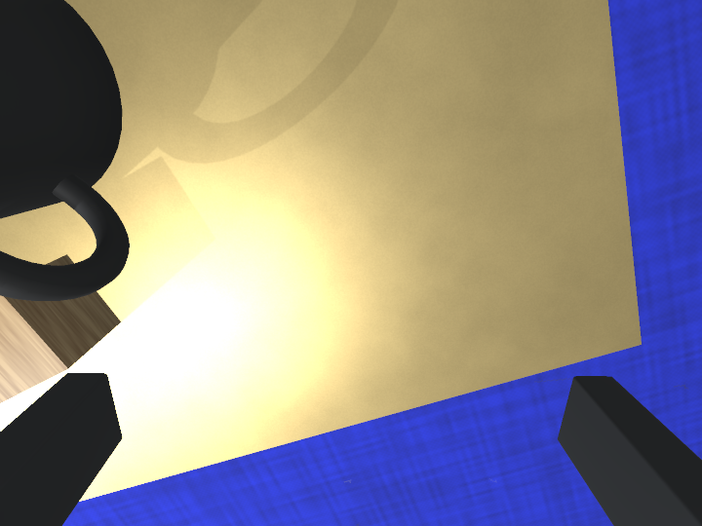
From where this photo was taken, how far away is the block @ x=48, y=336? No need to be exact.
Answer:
6 inches
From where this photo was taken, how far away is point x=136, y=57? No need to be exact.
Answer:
6 inches
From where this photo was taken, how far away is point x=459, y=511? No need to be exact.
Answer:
9 inches
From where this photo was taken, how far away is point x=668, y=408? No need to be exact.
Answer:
8 inches
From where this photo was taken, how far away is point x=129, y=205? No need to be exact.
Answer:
7 inches
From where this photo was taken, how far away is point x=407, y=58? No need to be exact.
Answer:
6 inches
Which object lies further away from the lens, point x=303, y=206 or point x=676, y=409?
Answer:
point x=676, y=409
